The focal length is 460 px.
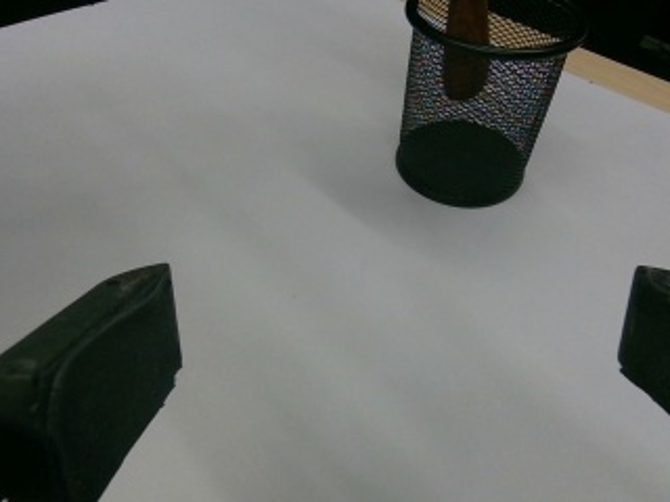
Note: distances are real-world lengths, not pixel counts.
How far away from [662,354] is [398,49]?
0.38 meters

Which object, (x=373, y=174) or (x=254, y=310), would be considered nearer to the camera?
(x=254, y=310)

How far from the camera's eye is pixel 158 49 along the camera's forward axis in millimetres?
394

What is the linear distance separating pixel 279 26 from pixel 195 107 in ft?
0.48

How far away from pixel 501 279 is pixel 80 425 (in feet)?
0.69

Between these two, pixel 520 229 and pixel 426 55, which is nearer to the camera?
pixel 426 55

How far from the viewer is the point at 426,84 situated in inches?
9.09

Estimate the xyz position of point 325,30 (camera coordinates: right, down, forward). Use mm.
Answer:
(-8, -205, 420)

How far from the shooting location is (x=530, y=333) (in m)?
0.21

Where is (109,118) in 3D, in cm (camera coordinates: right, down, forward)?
(-16.0, -9.5, 33.0)

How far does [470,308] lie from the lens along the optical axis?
0.22 metres

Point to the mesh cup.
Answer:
(480, 116)

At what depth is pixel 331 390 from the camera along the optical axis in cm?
19.8

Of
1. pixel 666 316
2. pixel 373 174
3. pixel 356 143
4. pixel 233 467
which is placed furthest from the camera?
pixel 356 143

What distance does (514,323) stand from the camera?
21.7cm

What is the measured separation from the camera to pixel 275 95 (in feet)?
1.15

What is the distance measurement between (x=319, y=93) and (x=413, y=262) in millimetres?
176

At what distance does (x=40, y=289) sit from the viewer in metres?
0.23
